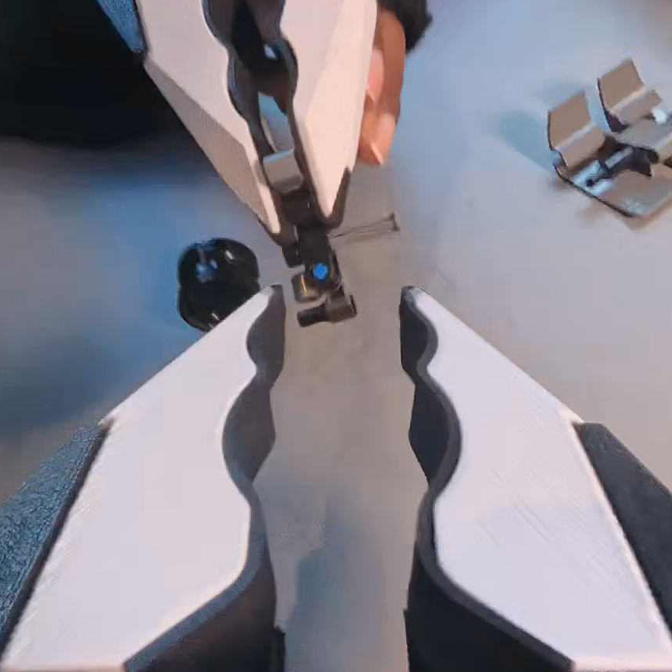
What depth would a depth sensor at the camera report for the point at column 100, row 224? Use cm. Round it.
30 cm

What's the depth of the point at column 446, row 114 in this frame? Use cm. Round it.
29 cm

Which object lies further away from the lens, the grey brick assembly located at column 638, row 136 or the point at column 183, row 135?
the point at column 183, row 135

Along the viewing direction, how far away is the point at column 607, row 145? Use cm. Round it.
25 cm

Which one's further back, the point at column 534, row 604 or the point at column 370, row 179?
the point at column 370, row 179

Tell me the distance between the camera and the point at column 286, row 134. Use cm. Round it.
32 cm

